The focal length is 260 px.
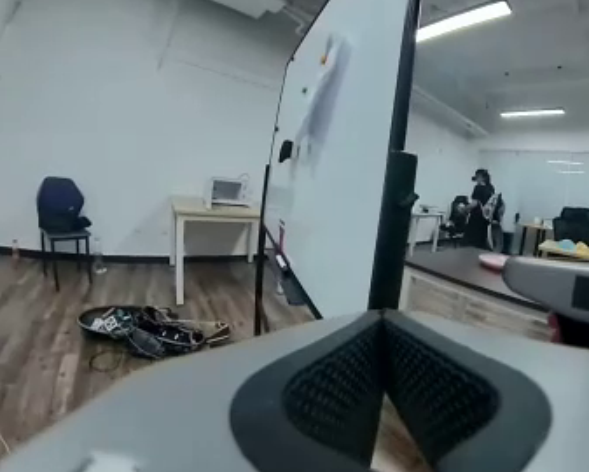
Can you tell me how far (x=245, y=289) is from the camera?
103.06 inches

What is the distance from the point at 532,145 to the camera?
3.74 meters

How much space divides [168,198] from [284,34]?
2.33 m

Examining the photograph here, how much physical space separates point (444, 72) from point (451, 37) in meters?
1.24

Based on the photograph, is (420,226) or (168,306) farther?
(420,226)

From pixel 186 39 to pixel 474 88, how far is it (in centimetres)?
543.3

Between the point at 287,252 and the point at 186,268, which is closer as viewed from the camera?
the point at 287,252

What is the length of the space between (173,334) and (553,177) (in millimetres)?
6153

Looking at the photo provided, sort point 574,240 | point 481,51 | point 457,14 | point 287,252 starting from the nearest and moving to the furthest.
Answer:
1. point 287,252
2. point 457,14
3. point 574,240
4. point 481,51

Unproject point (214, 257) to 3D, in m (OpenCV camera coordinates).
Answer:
(-0.928, 0.260, 3.216)

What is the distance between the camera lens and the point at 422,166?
4393 millimetres

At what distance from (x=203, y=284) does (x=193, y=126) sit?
1.58 m

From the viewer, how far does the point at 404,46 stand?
25.0 centimetres

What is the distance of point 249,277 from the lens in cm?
292.9

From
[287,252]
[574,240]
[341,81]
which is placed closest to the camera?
[341,81]

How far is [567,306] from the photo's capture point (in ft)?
0.28

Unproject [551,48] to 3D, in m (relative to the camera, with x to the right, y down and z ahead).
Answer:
(3.632, -2.739, 1.998)

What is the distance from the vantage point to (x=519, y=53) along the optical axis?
8.110 feet

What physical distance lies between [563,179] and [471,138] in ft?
8.01

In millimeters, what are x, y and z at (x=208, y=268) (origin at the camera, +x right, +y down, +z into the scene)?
(-925, 356, 3007)

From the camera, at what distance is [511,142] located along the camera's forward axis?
13.630 ft

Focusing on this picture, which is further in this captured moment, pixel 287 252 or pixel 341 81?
pixel 287 252

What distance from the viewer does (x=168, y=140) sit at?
8.720 feet
